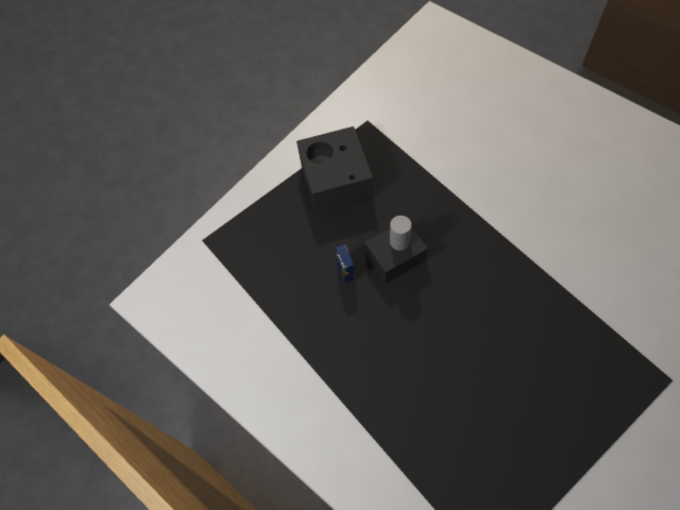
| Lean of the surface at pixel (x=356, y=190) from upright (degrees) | 0 |
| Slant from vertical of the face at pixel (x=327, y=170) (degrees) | 90 |
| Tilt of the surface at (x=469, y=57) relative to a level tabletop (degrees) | 0 |
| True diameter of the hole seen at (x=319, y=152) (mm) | 49 |
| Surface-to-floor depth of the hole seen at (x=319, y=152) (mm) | 19 |
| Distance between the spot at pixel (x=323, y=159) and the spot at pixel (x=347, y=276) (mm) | 228 |
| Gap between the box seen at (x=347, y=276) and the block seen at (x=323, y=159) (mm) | 105 |
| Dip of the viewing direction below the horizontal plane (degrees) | 62 |
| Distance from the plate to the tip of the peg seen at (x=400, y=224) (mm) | 57 |
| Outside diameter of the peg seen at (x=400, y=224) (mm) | 33 |
